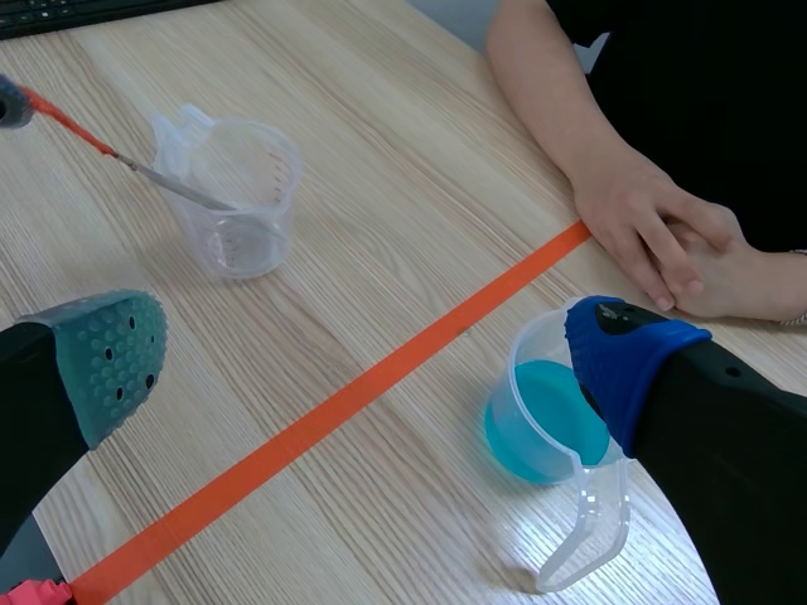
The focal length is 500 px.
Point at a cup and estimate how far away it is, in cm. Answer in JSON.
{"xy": [242, 163], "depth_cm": 36.9}
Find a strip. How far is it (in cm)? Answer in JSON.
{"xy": [110, 576], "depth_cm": 25.9}
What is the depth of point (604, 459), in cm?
30.5
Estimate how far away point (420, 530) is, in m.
0.297
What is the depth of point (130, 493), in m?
0.282
